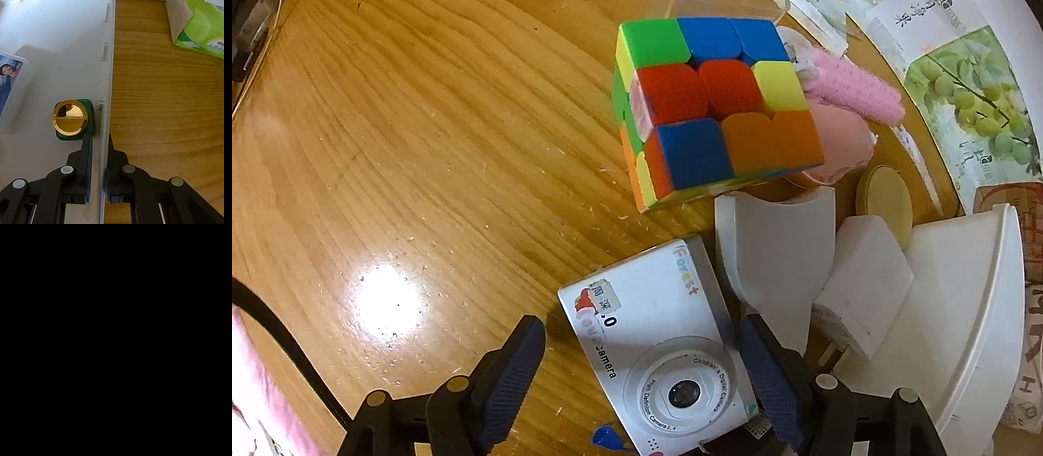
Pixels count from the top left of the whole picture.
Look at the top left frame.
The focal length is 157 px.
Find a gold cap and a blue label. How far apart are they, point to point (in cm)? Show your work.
Gold cap: at (72, 119), depth ≈ 13.7 cm
Blue label: at (0, 92), depth ≈ 14.7 cm
Offset in the image plane ≈ 8.6 cm
Depth offset = 14.7 - 13.7 = 1.0 cm
Distance = √(offset in the image plane² + depth offset²) = √(8.6² + 1.0²) = 8.7 cm
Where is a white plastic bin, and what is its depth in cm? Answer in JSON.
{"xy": [56, 20], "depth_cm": 20.3}
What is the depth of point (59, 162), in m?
0.163
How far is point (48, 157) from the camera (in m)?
0.164
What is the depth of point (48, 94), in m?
0.180
